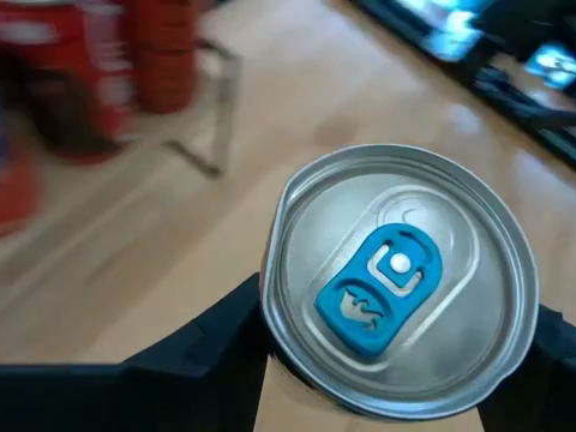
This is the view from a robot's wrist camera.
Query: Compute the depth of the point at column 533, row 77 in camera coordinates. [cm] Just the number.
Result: 71.8
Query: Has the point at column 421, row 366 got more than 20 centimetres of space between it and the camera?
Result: No
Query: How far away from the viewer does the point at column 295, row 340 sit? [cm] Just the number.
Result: 7.5
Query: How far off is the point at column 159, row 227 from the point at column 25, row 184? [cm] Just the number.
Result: 19.3
